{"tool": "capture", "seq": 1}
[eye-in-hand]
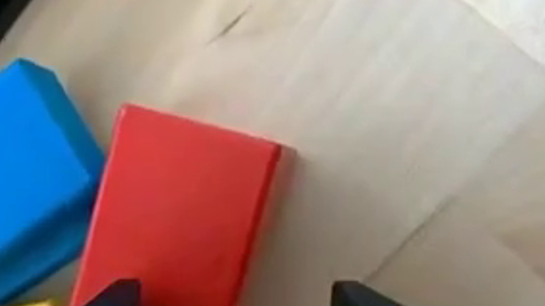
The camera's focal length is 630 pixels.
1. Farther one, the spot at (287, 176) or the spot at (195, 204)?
The spot at (287, 176).
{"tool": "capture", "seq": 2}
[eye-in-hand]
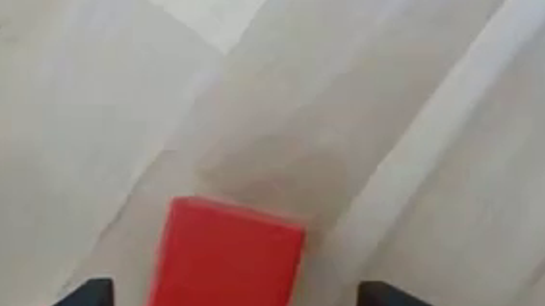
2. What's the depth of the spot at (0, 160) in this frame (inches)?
6.4in.
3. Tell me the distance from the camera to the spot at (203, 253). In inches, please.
5.1in.
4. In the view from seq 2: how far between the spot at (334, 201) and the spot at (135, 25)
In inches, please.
2.7in.
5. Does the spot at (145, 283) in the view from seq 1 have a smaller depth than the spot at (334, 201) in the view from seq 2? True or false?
True.
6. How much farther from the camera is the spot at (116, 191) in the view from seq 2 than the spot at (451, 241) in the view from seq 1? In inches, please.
1.2in.
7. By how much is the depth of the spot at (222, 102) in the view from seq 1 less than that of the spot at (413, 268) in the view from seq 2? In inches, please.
1.0in.
